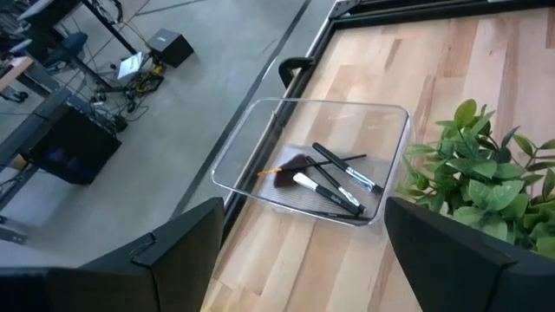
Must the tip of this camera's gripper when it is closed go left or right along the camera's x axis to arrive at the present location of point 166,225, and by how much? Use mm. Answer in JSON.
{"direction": "left", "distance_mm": 43}

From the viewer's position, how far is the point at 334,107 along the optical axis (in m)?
0.505

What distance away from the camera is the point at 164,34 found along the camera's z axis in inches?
116.52

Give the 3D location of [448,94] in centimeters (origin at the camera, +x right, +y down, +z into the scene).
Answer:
(25.6, -9.7, 42.3)

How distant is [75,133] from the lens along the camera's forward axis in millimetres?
2185

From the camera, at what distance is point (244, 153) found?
0.469m

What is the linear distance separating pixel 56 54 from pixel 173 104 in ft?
5.172

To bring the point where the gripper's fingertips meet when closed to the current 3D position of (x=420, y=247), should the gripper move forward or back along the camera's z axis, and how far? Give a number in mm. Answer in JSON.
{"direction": "back", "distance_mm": 25}

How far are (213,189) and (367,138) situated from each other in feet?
4.643

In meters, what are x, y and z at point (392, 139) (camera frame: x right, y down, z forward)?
(0.168, -0.028, 0.419)

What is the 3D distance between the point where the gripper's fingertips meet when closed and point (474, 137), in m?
0.188

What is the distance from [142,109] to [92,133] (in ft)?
1.735

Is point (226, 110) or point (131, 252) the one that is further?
point (226, 110)

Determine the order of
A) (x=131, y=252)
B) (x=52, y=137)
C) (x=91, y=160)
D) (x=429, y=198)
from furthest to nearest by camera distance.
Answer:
(x=91, y=160) > (x=52, y=137) > (x=429, y=198) > (x=131, y=252)

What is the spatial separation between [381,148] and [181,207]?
62.06 inches

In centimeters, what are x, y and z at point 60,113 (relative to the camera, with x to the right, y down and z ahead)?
(-166.8, -34.6, 211.0)

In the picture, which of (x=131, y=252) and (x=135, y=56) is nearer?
(x=131, y=252)

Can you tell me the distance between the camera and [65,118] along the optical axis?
6.937 feet

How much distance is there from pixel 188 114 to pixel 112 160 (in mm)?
799

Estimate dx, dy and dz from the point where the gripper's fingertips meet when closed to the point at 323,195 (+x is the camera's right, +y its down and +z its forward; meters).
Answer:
(0.053, 0.034, 0.296)

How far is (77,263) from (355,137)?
7.208 feet

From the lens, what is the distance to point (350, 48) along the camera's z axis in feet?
1.902

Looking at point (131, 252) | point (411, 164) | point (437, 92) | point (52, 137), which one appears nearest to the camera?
point (131, 252)

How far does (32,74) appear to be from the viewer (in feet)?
7.804

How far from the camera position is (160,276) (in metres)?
0.062

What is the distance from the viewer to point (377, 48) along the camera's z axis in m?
0.548

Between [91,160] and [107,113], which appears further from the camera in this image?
[107,113]
